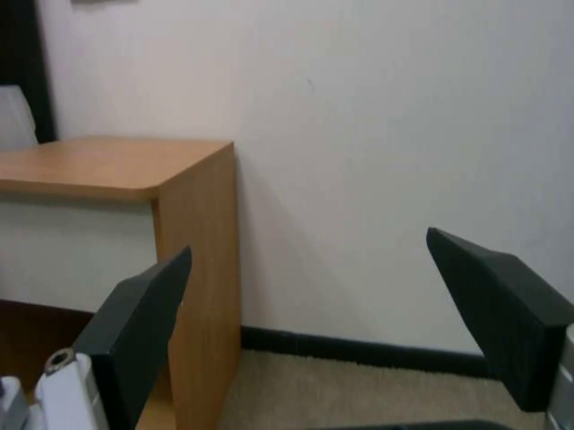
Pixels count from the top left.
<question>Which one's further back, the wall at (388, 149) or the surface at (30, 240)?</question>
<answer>That would be the wall at (388, 149).</answer>
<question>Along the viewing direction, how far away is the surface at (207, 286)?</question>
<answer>Estimated at 582 millimeters.</answer>
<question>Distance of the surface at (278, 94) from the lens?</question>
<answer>Roughly 663 millimeters from the viewpoint.</answer>
